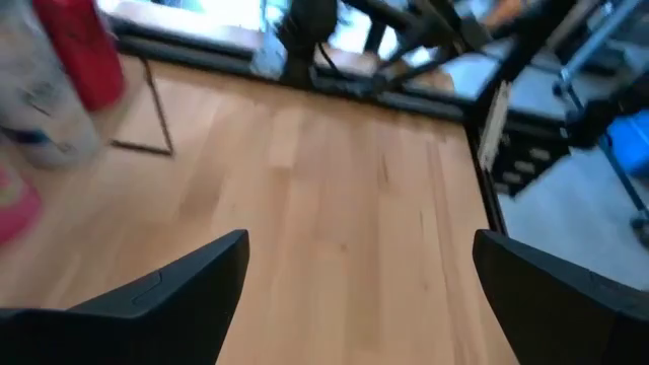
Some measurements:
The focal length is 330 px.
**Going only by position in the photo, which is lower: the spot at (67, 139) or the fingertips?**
the fingertips

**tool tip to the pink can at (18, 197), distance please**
26.0 cm

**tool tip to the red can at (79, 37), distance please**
29.8 cm

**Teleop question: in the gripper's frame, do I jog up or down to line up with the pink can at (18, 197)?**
down

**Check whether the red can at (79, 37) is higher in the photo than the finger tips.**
yes

